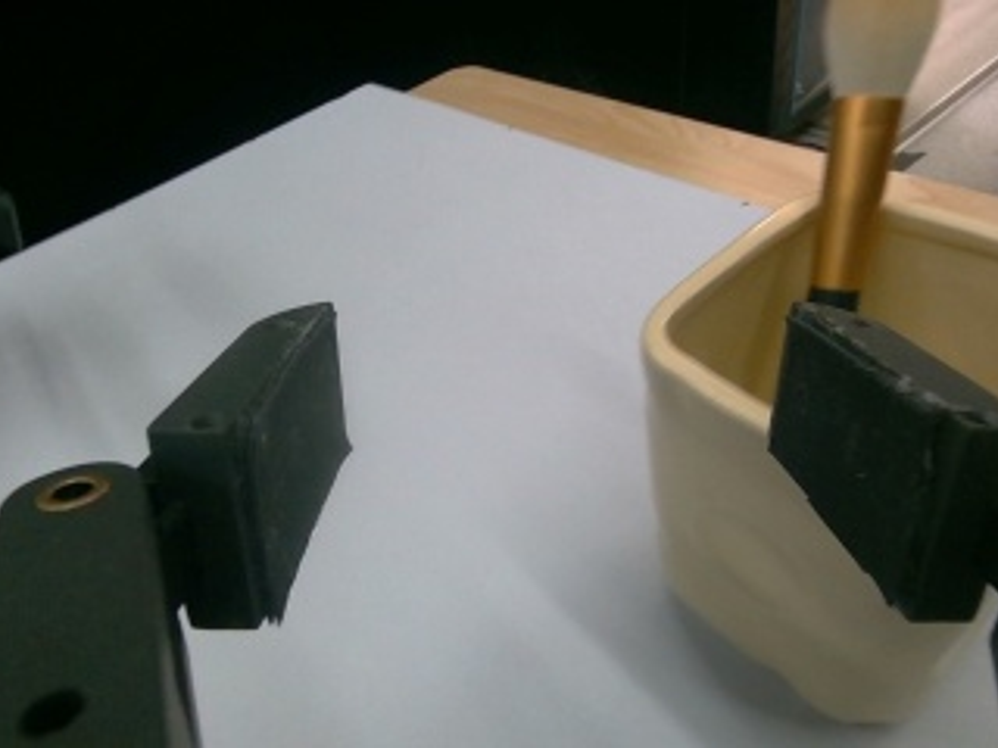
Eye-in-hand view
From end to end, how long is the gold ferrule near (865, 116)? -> 46 mm.
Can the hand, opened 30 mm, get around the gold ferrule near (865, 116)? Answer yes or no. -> Yes.
